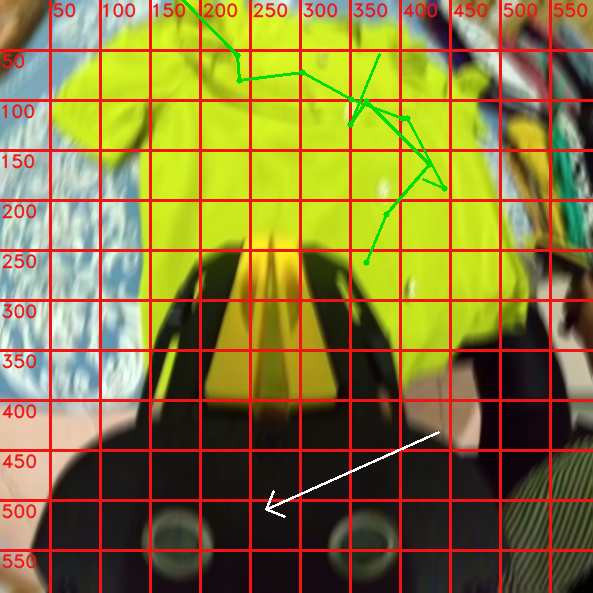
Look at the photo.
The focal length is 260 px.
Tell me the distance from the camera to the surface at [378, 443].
roughly 5.5 cm
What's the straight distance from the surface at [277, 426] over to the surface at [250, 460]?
roughly 1.0 cm
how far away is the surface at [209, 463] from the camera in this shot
roughly 4.9 cm
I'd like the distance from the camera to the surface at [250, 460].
roughly 5.0 cm
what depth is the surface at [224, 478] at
roughly 4.7 cm
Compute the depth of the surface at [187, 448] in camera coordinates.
roughly 5.0 cm
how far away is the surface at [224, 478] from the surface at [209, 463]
roughly 0.5 cm
